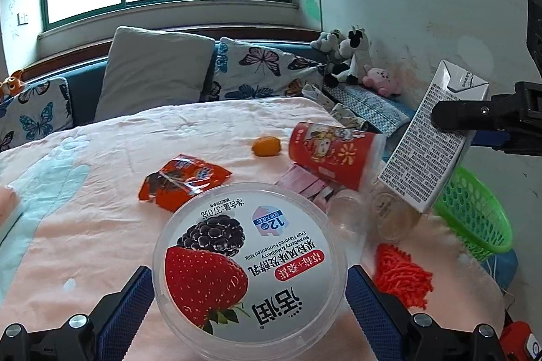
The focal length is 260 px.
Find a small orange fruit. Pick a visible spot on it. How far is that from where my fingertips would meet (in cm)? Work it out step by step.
Where the fingertips would meet: pixel (247, 265), depth: about 13.1 cm
Small orange fruit: pixel (267, 146), depth: about 40.4 cm
Ahead = object depth - fingertip depth = 40.4 - 13.1 = 27.3 cm
Right of the fingertips: about 3.1 cm
Down from the fingertips: about -11.7 cm
Straight-line distance = sqrt(ahead^2 + right^2 + down^2) = sqrt(27.3^2 + 3.1^2 + (-11.7)^2) = 29.9 cm
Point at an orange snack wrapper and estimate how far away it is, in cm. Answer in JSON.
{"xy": [182, 182], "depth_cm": 32.8}
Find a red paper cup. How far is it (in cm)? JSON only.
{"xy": [333, 155], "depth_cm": 28.5}
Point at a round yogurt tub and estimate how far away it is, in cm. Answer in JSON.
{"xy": [251, 267], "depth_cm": 10.6}
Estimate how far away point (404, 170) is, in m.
0.15
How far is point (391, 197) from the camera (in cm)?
26.1
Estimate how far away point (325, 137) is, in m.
0.29
